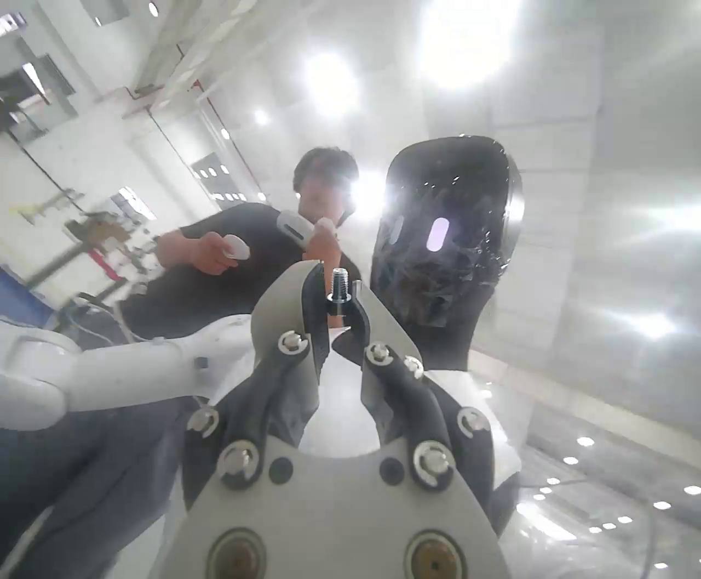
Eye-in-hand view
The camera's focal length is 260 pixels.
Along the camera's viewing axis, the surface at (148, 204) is 243.8 in out.
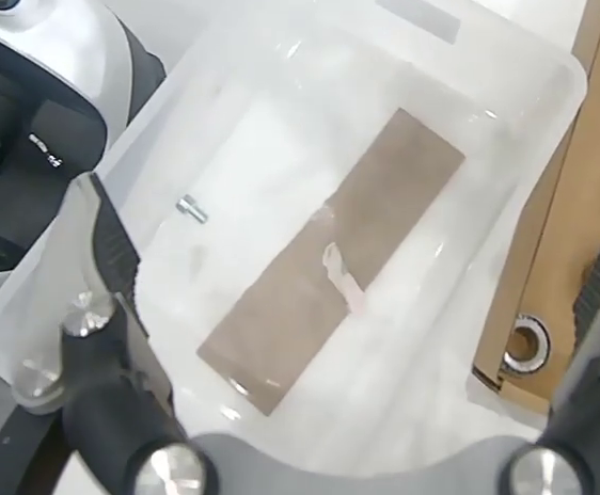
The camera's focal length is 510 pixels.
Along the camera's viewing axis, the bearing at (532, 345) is 13.0 in out.
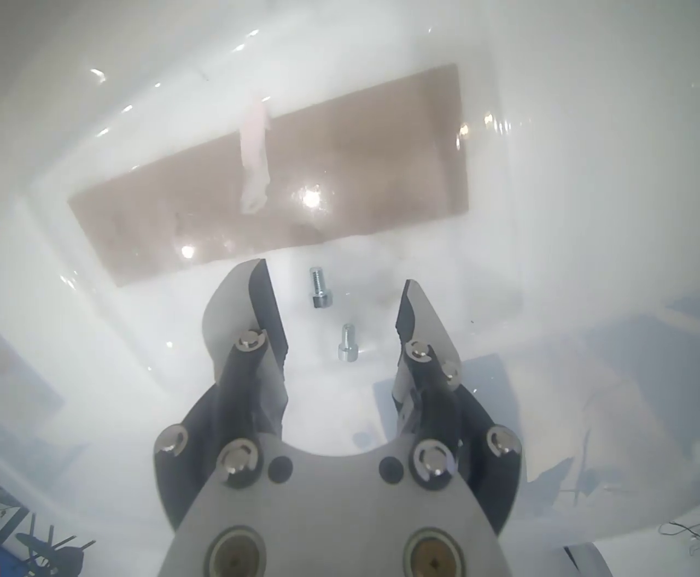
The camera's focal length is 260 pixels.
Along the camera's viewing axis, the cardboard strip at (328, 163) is 5.0 in out.
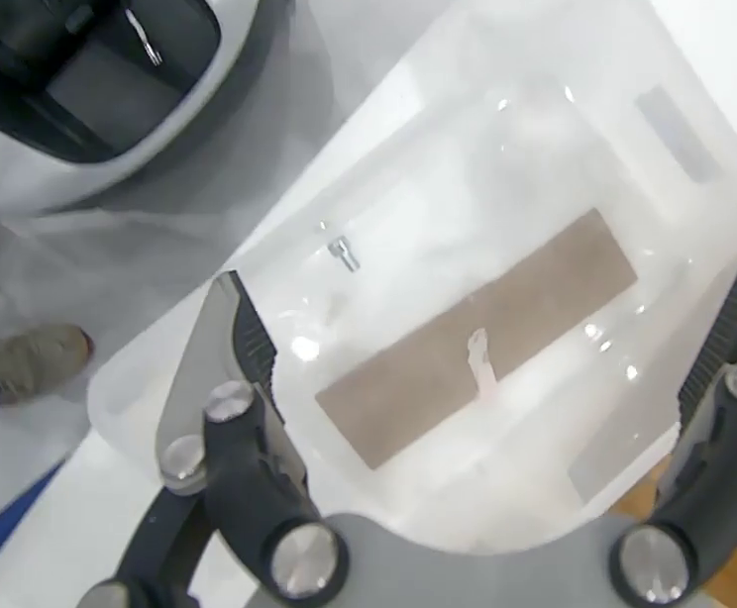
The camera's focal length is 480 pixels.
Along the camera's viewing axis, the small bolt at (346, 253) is 11.5 in out.
